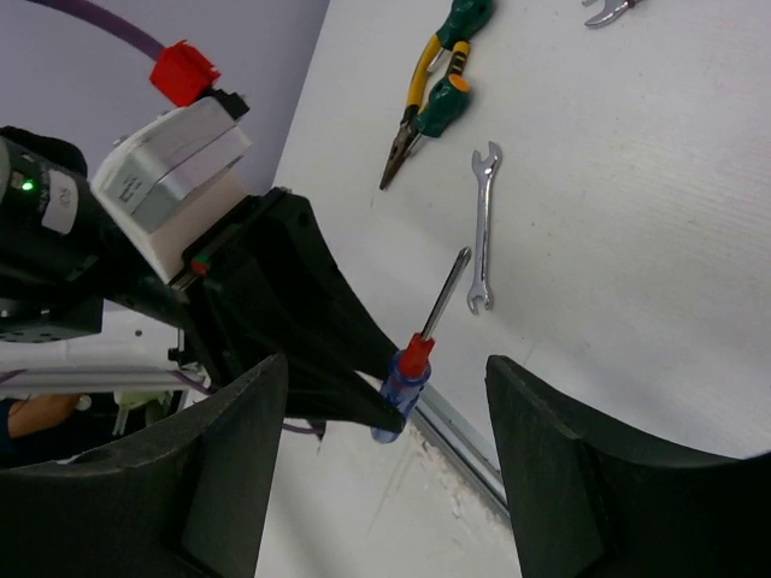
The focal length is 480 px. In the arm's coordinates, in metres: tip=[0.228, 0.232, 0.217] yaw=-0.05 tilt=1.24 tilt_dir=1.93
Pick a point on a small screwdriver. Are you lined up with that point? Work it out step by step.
Small screwdriver: at (411, 367)
Going straight down, the gripper lands at: (663, 375)
Error right in the picture ≈ -0.052 m
Error up in the picture ≈ 0.003 m
Picture right, in the arm's axes = (cos(yaw), sin(yaw)) = (cos(-0.05), sin(-0.05)) = (0.999, -0.050)
Picture up, in the arm's axes = (-sin(yaw), cos(yaw)) = (0.050, 0.999)
Move = error right × picture right + error up × picture up = -0.052 × (0.999, -0.050) + 0.003 × (0.050, 0.999) = (-0.052, 0.006) m
Goal = tip + move = (0.228, 0.232) + (-0.052, 0.006) = (0.176, 0.238) m
Length of the move = √((-0.052)² + 0.006²) = 0.052 m
Lined up (within 0.02 m)? 0.052 ≥ 0.02, so no
